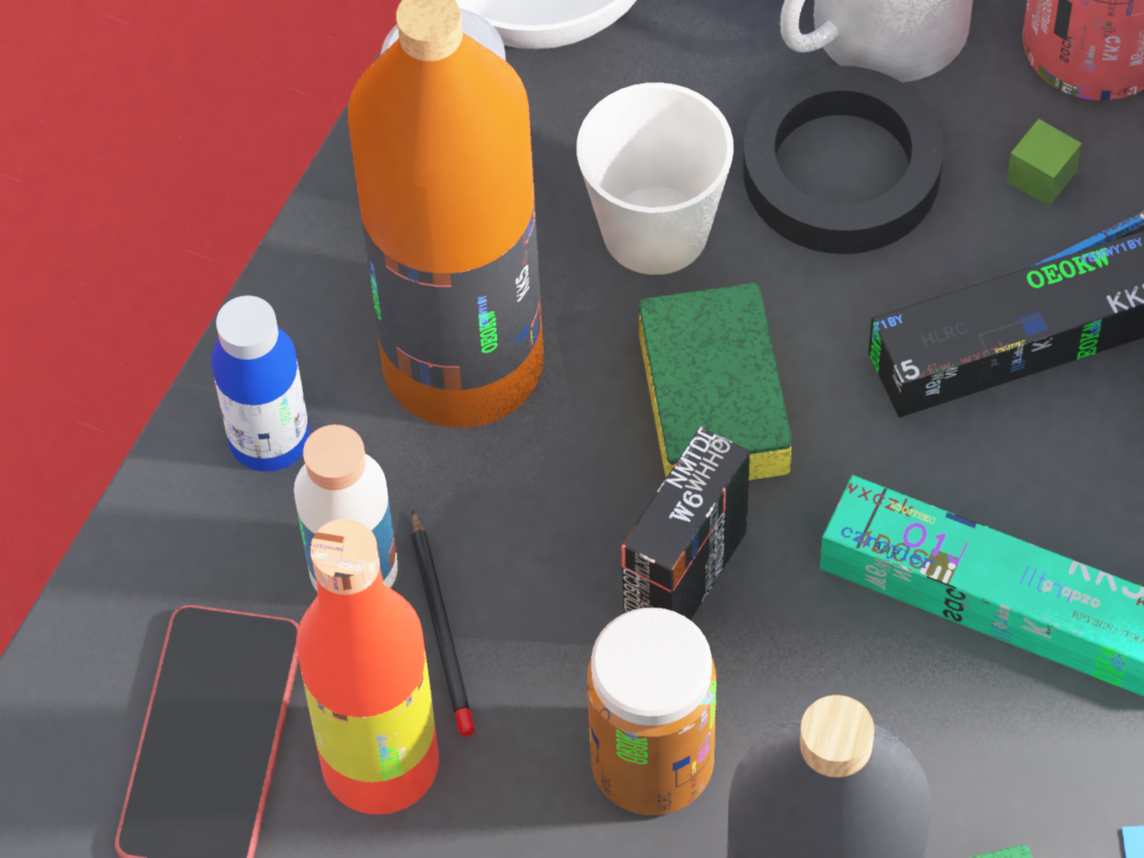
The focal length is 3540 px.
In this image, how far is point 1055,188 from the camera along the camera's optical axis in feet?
6.408

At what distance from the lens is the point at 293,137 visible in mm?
2784

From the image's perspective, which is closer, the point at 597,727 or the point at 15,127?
the point at 597,727

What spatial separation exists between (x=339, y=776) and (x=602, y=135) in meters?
0.389

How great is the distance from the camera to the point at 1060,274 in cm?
189.6

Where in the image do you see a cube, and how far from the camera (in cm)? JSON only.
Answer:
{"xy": [1044, 162], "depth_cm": 194.3}

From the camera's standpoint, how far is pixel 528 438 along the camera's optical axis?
1897mm

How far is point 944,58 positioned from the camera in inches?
78.82

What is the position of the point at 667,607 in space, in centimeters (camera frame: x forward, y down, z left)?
(179.3, 9.0, -4.9)

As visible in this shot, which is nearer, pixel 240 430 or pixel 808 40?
pixel 240 430

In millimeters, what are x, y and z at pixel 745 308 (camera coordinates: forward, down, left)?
(1893, -64, -93)

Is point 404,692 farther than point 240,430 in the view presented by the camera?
No

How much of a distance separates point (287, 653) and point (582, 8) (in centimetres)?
43.9

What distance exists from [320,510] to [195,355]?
7.69 inches

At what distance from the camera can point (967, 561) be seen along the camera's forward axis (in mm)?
1811

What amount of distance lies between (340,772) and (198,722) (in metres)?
0.095

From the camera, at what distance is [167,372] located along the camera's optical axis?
2.680m

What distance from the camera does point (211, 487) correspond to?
6.189ft
